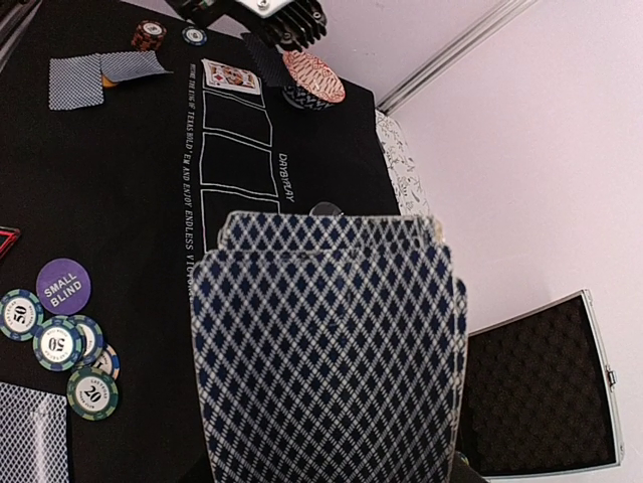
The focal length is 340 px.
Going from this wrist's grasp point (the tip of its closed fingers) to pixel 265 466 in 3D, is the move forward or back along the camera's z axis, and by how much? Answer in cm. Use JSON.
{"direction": "back", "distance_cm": 4.2}

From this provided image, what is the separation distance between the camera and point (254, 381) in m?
0.053

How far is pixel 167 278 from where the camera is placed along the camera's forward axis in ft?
0.903

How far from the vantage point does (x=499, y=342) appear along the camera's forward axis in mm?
375

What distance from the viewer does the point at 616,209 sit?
36.7 cm

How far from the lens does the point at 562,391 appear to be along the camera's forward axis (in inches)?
11.62

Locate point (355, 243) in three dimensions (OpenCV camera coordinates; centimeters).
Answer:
(0.6, 0.1, 6.6)

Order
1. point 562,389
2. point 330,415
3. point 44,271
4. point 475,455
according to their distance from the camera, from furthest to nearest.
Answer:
1. point 475,455
2. point 562,389
3. point 44,271
4. point 330,415

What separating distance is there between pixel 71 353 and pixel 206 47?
0.437 metres

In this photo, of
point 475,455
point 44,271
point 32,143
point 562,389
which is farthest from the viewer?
point 475,455

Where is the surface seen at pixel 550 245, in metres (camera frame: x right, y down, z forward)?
(0.349, 0.008, 0.449)

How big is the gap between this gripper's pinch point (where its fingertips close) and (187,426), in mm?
199

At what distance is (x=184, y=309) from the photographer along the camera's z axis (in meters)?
0.274

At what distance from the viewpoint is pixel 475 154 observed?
0.571 m

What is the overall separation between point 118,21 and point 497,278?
690 millimetres

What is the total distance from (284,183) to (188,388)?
0.859ft

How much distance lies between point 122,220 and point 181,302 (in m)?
0.090

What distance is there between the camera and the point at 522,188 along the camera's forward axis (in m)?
0.494

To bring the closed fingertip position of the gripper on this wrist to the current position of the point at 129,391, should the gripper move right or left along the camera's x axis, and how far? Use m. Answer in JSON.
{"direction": "left", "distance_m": 0.149}

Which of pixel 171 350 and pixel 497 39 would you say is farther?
pixel 497 39

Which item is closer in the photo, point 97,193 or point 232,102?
point 97,193

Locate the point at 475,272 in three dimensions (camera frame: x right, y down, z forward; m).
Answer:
(0.261, 0.056, 0.548)

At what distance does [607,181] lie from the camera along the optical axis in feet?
1.245

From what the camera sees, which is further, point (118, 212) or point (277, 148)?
point (277, 148)

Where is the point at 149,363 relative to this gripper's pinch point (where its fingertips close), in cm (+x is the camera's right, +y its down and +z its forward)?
(-13.9, 4.5, 14.1)

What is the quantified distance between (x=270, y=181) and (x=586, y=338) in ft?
1.329

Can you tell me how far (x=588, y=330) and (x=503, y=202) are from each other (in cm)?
28.8
